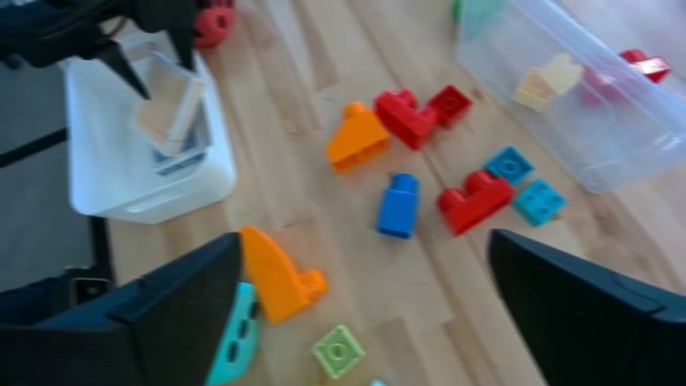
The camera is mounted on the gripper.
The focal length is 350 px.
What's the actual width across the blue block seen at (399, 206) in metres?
approx. 0.032 meters
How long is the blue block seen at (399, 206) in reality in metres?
approx. 0.063 meters
